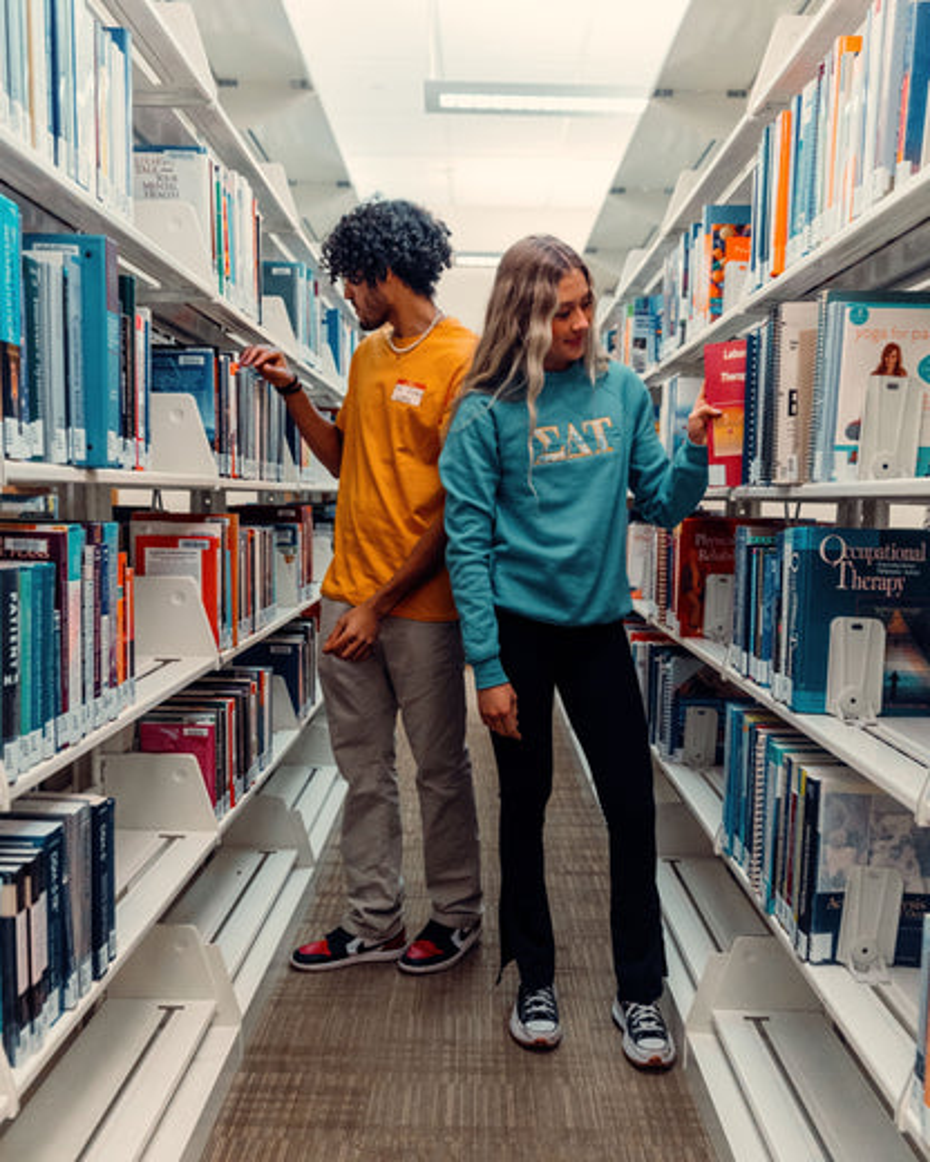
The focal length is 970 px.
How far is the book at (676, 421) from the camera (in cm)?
278.1
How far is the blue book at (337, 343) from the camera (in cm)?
420.7
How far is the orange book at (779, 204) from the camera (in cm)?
182.5
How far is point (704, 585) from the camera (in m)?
2.459
